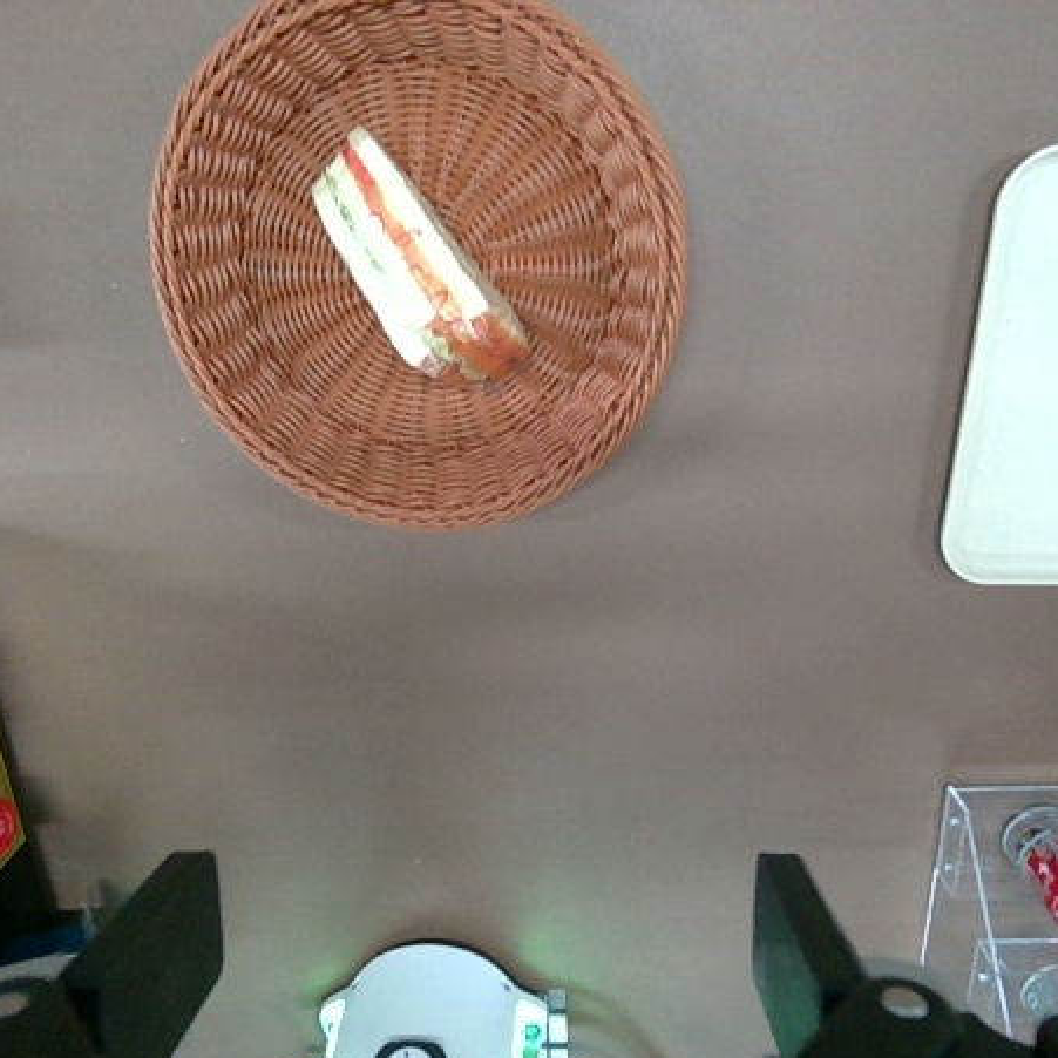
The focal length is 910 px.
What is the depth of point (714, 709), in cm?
65.0
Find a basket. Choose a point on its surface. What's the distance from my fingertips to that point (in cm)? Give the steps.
Where the fingertips would meet: pixel (494, 866), depth ≈ 16.3 cm
Basket: pixel (496, 104), depth ≈ 50.0 cm
Forward = object depth - fingertip depth = 50.0 - 16.3 = 33.7 cm
Right of the fingertips ≈ -2.5 cm
Down from the fingertips ≈ -31.3 cm
Straight-line distance = √(forward² + right² + down²) = √(33.7² + (-2.5)² + (-31.3)²) = 46.1 cm
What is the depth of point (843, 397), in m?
0.568
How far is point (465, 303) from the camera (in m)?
0.436
